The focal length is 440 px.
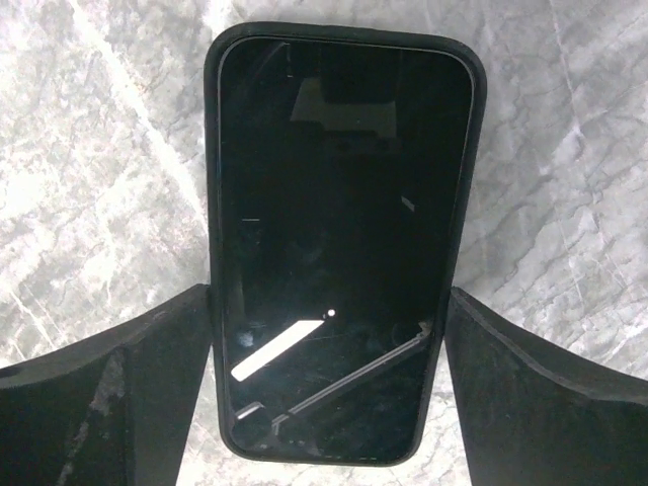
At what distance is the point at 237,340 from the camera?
0.152m

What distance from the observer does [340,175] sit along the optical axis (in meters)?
0.130

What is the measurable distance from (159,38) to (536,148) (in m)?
0.114

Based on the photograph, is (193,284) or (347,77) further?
(193,284)

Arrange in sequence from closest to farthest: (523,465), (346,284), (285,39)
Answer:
(523,465) → (285,39) → (346,284)

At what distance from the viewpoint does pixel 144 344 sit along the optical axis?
0.306 feet

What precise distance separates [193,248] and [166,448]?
2.96 inches

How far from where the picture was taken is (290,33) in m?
0.119

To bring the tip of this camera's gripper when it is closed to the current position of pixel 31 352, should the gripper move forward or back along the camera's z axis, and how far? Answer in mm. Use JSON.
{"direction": "forward", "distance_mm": 21}

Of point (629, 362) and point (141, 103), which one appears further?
point (629, 362)

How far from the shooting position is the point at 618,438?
40 millimetres

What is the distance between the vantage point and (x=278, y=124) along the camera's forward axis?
0.415 feet

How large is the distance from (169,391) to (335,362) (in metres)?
0.077

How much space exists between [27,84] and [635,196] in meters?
0.188

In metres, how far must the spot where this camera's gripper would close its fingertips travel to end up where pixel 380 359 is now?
0.029

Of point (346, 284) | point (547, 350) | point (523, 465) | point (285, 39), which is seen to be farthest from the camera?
point (346, 284)

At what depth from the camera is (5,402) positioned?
0.046 m

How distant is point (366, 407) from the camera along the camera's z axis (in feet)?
0.525

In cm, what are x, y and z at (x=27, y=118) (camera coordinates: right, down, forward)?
(-9.0, -3.8, 13.6)

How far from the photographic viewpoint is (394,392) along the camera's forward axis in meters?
0.157

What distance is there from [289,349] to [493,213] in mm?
83

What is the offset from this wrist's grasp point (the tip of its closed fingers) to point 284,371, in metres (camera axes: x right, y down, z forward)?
(-0.015, 0.027, 0.007)

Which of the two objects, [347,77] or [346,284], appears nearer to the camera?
[347,77]

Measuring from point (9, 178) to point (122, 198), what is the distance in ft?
0.119

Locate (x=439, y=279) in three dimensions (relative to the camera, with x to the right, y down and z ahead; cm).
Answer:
(3.8, 1.2, 14.1)

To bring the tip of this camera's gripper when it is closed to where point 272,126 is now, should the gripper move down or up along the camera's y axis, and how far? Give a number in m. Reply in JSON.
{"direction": "up", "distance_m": 0.052}

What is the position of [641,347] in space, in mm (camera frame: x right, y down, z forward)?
(116, 38, 154)
